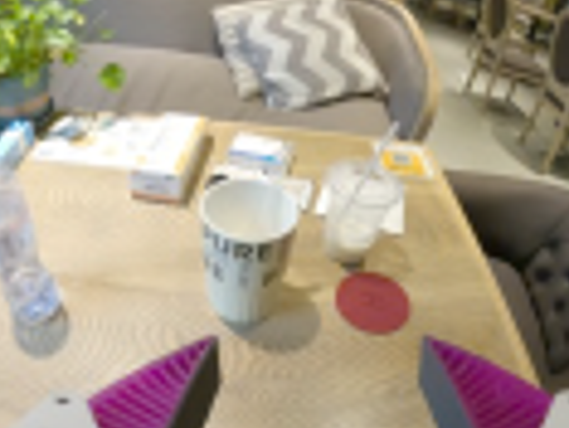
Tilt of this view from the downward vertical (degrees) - 49°
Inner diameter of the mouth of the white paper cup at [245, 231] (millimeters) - 82 millimetres
